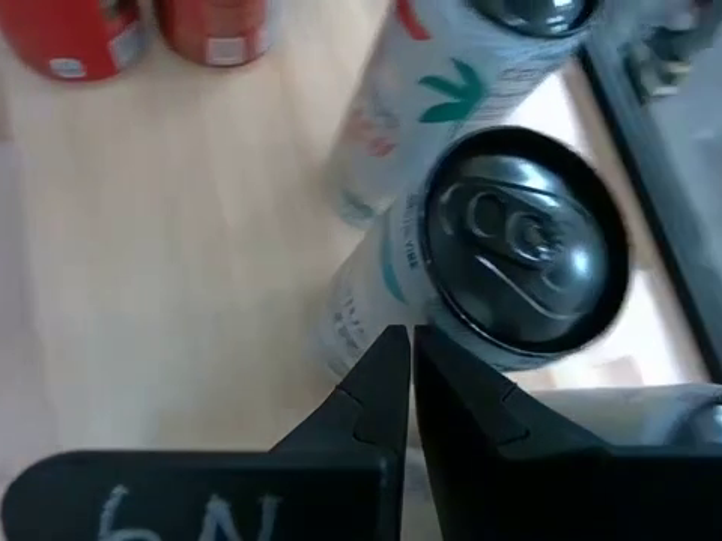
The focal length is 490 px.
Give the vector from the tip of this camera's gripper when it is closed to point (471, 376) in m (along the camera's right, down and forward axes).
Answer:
(0.004, -0.001, -0.031)

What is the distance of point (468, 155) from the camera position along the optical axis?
0.120 m

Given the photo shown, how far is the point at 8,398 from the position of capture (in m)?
0.247

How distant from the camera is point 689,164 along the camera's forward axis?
154.6cm

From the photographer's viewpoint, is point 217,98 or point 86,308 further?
point 217,98

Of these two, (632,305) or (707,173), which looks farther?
(707,173)

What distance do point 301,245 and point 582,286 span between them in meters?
0.167

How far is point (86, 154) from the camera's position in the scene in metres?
0.243

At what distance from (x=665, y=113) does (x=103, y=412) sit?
6.090 feet

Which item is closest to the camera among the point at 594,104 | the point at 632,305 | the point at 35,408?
the point at 35,408

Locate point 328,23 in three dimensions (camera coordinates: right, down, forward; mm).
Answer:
(-19, -151, 297)

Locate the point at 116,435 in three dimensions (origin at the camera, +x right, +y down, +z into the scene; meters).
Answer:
(-0.107, 0.072, 0.216)

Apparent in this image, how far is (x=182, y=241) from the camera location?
0.243m

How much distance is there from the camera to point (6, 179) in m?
0.273

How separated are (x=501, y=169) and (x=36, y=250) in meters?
0.213

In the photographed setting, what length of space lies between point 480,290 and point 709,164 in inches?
73.64

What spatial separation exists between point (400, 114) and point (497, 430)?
0.130 m

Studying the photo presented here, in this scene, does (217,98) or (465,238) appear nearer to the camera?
(465,238)

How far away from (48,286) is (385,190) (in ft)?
0.521

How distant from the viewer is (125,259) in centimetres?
23.5

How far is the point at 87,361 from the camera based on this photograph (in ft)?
0.725

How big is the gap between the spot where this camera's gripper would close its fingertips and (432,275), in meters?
0.017

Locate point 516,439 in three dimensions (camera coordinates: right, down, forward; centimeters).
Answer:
(1.9, 2.1, 6.0)

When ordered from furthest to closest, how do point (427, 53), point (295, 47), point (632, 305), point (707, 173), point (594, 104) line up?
point (707, 173) → point (594, 104) → point (632, 305) → point (295, 47) → point (427, 53)

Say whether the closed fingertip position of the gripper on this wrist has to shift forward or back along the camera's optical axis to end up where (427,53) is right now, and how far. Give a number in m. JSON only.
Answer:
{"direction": "forward", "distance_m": 0.032}

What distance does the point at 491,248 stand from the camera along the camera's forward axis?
11.2 cm

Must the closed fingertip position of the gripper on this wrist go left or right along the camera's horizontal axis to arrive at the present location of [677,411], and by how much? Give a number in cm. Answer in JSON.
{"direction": "right", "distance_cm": 6.0}
